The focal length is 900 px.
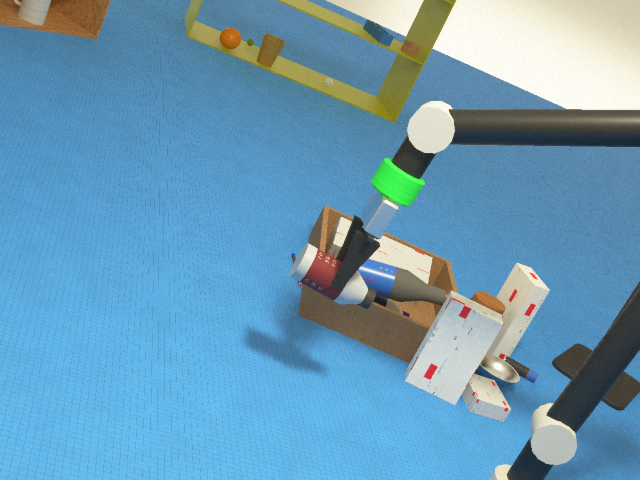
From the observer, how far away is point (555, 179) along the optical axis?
3.803 m

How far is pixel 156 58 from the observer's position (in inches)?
105.43

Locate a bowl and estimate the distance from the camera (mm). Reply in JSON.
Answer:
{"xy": [498, 370], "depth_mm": 1701}

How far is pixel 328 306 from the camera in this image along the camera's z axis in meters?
1.547

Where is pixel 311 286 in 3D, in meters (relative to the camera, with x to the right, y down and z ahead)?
(-0.012, 0.066, 1.269)

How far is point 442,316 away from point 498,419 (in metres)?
0.220

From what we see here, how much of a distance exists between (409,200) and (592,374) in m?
0.343

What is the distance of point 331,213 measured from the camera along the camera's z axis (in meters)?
1.898

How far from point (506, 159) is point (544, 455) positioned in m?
2.588

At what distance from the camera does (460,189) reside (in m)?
2.896

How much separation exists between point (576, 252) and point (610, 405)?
42.75 inches

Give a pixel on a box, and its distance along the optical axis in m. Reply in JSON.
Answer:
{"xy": [453, 347], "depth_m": 1.478}

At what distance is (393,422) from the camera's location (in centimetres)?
137.0

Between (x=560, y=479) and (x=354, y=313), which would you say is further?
(x=354, y=313)

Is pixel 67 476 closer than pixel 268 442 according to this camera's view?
Yes

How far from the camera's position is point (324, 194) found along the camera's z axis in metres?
2.223

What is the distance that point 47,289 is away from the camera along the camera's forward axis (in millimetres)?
1274

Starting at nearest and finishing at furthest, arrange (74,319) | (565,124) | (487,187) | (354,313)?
(565,124)
(74,319)
(354,313)
(487,187)

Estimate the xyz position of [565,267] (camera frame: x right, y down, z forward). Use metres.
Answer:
(0.716, 0.080, 2.612)
